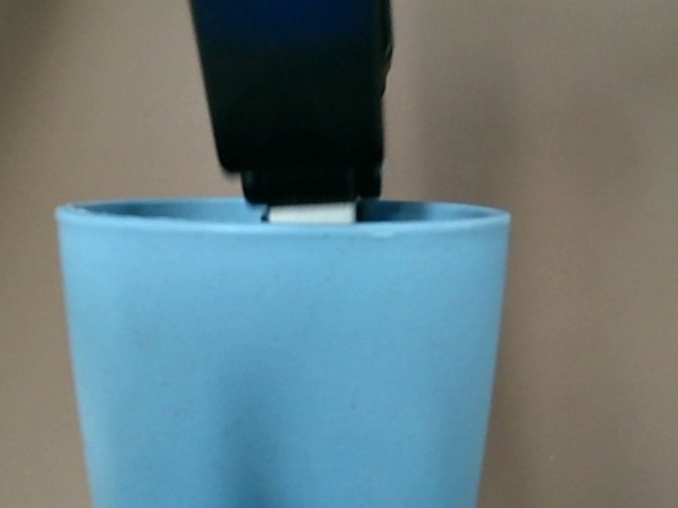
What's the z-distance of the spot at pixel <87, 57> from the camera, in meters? about 0.681 m
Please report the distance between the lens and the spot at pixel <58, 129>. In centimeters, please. about 63.4 cm
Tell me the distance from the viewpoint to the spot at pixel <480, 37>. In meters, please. about 0.697 m
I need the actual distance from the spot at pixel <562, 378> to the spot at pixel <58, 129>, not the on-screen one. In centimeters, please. about 53.4 cm
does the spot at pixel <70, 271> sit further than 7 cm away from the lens yes
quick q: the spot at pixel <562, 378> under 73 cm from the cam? yes
